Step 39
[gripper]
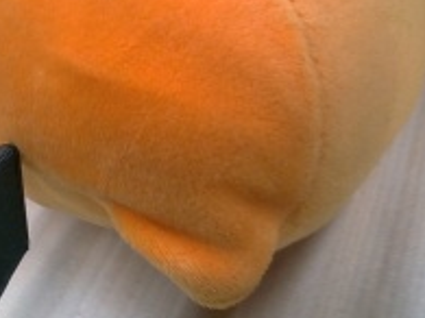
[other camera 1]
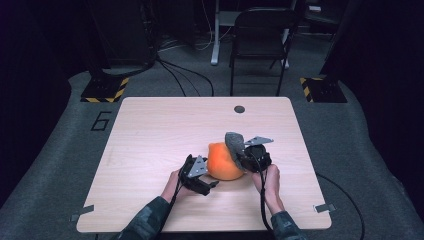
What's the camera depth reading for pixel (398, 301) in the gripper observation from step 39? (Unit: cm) 12.5 cm.
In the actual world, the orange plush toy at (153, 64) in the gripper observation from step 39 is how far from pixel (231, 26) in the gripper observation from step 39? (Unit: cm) 1.3 cm.
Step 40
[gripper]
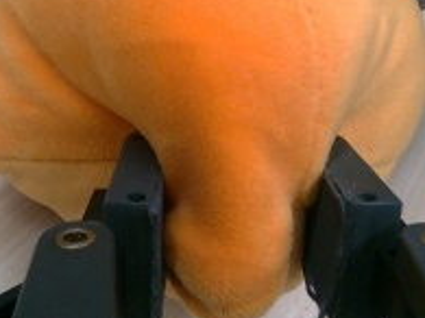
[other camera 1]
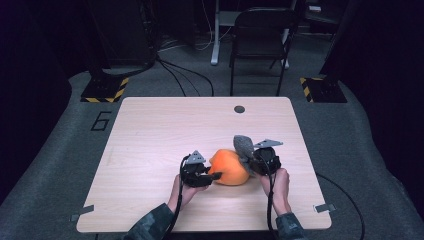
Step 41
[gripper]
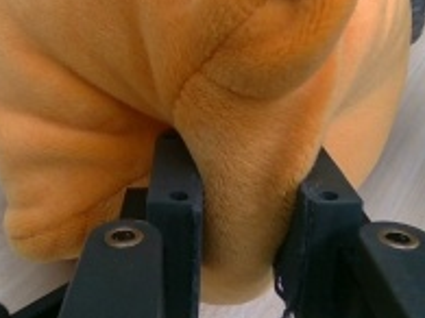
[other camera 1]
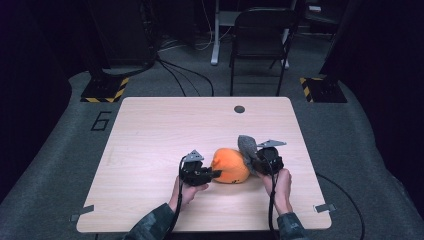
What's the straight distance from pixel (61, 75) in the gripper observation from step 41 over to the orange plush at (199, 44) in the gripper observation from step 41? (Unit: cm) 3.3 cm.
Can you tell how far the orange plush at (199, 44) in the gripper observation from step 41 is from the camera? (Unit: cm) 7.0 cm.
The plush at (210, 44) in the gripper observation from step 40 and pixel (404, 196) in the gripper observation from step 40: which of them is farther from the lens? Pixel (404, 196) in the gripper observation from step 40.
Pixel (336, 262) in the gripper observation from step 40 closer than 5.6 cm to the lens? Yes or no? No.
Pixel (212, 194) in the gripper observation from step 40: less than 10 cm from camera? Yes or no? Yes.
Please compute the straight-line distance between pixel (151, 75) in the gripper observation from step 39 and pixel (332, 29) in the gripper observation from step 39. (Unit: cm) 2.9 cm.
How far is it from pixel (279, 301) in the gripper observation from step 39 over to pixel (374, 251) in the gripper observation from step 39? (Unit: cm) 3.0 cm.
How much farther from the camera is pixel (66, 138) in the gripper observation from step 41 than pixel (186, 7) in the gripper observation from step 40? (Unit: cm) 2.3 cm.
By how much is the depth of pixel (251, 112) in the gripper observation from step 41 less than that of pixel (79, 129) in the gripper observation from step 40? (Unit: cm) 2.0 cm.
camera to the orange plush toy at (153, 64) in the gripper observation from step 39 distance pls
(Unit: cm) 7.2 cm.
